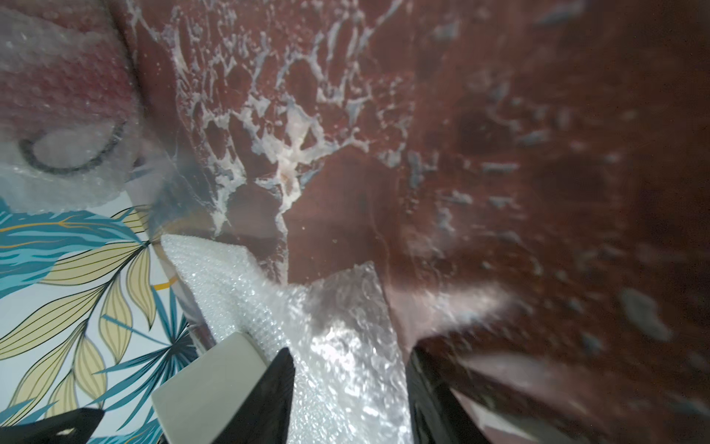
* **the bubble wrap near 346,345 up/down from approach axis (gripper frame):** Down: 0.02 m.
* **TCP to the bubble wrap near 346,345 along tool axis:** 0.02 m.
